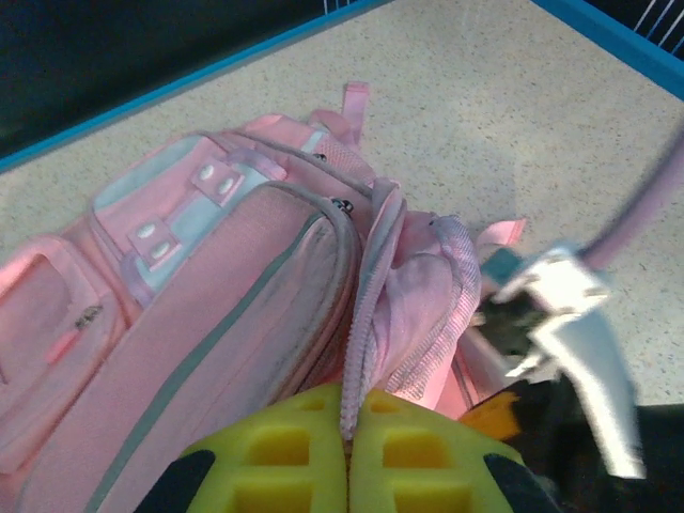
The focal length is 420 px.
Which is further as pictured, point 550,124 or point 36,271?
point 550,124

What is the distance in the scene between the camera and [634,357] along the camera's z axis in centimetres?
33.2

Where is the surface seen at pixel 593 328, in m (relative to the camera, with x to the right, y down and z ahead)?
(0.085, 0.025, 0.139)

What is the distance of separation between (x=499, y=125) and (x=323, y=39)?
0.25m

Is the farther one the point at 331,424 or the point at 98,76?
the point at 98,76

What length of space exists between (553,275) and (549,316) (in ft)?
0.04

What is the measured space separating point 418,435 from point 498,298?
0.08 m

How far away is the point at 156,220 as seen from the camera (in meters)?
0.34

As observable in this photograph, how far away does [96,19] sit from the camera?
42.4 cm

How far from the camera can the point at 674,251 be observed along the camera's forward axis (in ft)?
1.23

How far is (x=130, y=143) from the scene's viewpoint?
458mm

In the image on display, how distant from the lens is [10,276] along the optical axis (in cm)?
32.3

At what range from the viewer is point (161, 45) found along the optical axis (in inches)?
18.88

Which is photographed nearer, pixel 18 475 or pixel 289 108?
pixel 18 475

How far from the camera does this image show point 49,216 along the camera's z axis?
0.42 m

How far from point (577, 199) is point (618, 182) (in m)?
0.05

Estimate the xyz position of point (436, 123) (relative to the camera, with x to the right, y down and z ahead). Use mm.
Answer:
(104, -146, 456)
